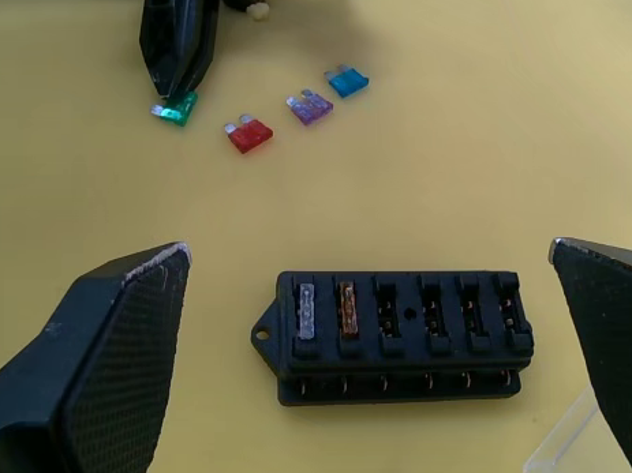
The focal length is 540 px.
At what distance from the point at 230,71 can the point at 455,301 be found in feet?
0.53

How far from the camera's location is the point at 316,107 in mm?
263

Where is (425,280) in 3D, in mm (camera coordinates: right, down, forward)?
(41, 16, 201)

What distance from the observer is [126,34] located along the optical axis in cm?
27.5

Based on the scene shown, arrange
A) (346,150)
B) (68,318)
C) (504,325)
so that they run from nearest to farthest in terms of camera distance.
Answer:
(68,318), (504,325), (346,150)

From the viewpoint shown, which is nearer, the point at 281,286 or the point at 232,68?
the point at 281,286

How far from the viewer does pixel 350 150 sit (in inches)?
10.03

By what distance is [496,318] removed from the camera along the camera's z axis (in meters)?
0.20

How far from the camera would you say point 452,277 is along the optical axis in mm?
207

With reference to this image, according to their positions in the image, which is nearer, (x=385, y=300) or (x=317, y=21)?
(x=385, y=300)

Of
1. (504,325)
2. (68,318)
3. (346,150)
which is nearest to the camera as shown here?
(68,318)

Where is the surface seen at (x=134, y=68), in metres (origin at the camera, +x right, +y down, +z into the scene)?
(-0.090, -0.084, 0.265)

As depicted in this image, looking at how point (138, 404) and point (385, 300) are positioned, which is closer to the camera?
point (138, 404)

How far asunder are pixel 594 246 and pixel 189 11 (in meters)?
0.23

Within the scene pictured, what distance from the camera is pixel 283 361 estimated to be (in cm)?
19.0

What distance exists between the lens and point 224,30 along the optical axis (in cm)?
28.4

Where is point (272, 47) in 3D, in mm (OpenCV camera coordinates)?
(-23, -101, 282)

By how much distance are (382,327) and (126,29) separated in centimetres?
20.4

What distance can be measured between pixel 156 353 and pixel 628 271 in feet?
0.24

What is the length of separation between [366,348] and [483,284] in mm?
53

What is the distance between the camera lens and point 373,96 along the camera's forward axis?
0.893 ft

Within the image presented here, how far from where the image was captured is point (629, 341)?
0.260 feet

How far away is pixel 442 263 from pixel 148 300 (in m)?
0.17
